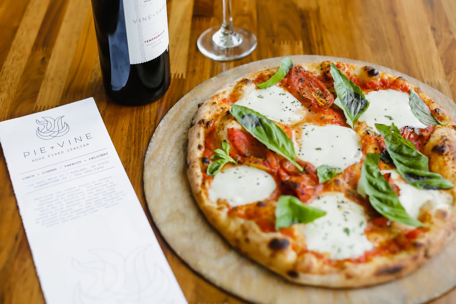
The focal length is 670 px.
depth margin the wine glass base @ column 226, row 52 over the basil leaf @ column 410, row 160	18.7 centimetres
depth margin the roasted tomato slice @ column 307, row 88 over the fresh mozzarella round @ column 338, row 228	12.5 centimetres
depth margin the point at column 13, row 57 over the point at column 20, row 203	16.6 centimetres
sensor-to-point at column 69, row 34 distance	83.8 centimetres
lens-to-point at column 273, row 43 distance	83.7 centimetres
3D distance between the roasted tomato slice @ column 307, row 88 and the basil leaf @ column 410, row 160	14.0 centimetres
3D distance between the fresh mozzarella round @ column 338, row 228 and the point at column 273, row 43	32.7 centimetres
